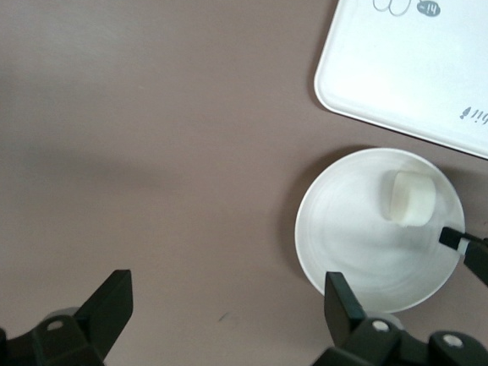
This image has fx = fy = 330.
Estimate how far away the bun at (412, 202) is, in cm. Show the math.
Physical size ~ 6.5 cm
Opposite edges: (409, 226), (417, 172)
Apparent size = sqrt((417 - 409)**2 + (226 - 172)**2) = 55 px
Distance from the camera = focal length * physical size / apparent size = 330 * 6.5 / 55 = 39.0 cm
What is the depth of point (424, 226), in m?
0.421
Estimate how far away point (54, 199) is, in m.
0.397
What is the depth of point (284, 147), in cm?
39.8
